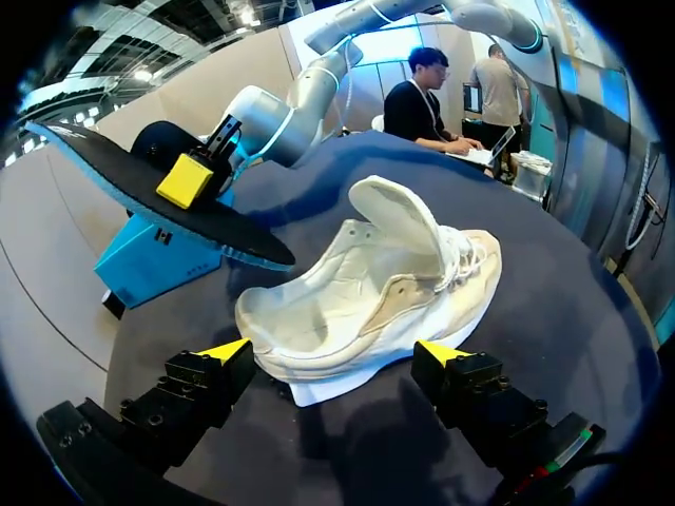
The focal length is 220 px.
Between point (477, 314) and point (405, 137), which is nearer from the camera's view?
point (477, 314)

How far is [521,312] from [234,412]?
352 mm

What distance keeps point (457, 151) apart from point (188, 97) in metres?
2.532

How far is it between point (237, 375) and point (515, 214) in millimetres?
468

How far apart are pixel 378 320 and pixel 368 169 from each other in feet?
1.686

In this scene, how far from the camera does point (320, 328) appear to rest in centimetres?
17.7

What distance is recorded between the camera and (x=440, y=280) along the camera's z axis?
0.147m

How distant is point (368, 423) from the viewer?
0.531ft

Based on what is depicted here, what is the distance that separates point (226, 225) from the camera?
0.112 m

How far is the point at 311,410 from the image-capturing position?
0.593 feet

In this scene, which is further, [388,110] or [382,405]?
[388,110]

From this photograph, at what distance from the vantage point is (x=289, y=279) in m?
0.321

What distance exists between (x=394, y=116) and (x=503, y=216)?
101.0 cm

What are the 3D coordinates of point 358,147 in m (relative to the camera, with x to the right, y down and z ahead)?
(0.085, -0.411, 0.749)

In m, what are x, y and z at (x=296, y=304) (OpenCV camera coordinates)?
(-0.032, 0.038, 0.182)

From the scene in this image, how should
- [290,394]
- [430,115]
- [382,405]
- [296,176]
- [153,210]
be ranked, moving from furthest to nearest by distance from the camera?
[430,115]
[296,176]
[290,394]
[382,405]
[153,210]

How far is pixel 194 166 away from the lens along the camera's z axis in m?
0.109

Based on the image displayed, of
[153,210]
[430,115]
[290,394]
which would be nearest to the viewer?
[153,210]

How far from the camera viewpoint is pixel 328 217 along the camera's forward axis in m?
0.421

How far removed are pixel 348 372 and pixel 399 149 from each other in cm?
69.1

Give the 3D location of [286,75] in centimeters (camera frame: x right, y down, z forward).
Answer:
(-47.1, -177.1, 157.9)

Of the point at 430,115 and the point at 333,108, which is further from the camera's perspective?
the point at 333,108

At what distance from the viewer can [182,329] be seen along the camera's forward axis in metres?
0.288
